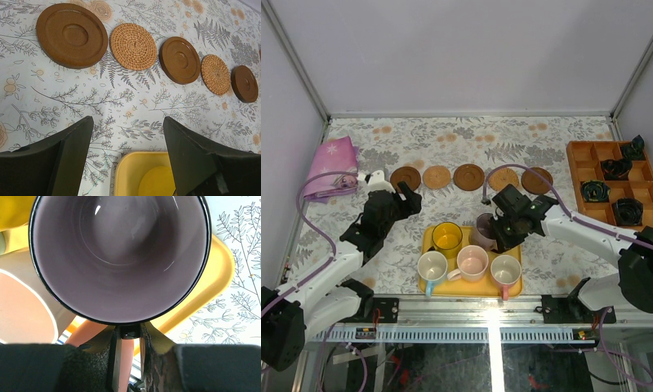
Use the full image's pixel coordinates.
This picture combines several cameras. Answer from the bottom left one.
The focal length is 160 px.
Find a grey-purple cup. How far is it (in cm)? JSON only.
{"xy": [118, 257], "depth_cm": 14.9}
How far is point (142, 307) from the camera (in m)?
0.105
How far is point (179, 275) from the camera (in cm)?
10.3
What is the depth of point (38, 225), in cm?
7.7
